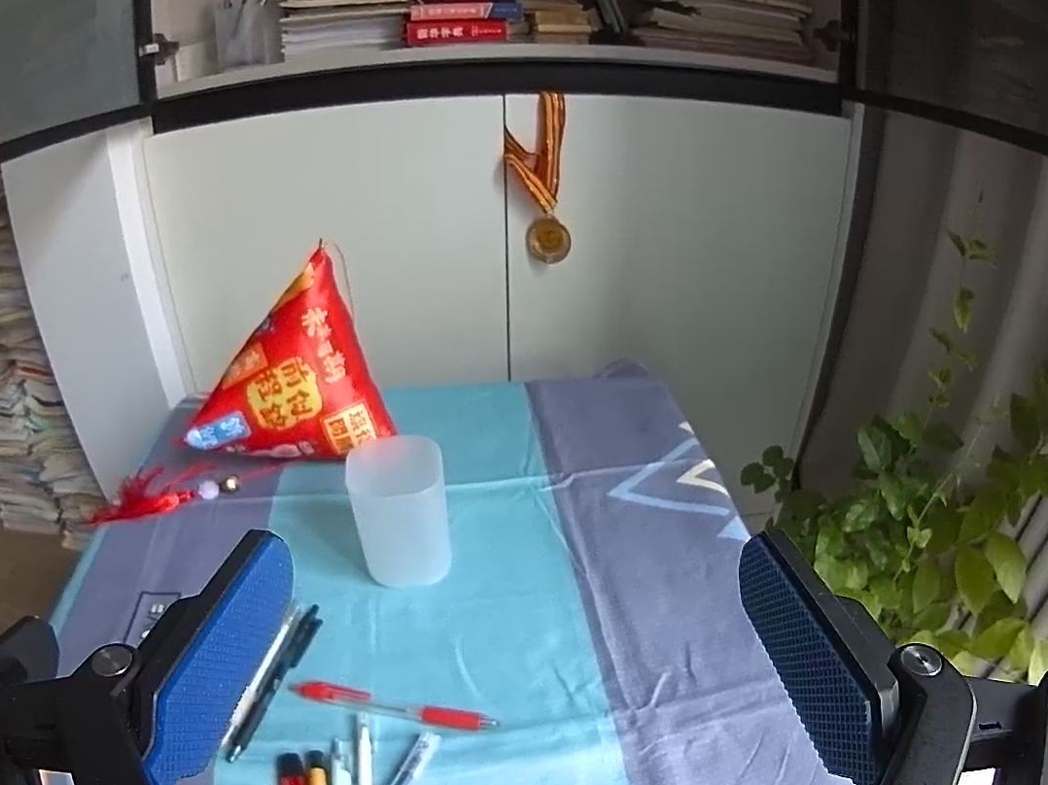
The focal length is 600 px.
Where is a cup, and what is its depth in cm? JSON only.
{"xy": [412, 460], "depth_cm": 43.8}
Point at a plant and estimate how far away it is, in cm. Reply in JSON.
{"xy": [920, 543], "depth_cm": 52.2}
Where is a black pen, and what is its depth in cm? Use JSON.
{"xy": [309, 622], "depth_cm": 38.7}
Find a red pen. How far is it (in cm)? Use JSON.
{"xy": [320, 692], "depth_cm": 33.5}
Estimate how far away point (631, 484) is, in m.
0.529
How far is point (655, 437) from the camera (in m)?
0.588
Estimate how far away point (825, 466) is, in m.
1.022
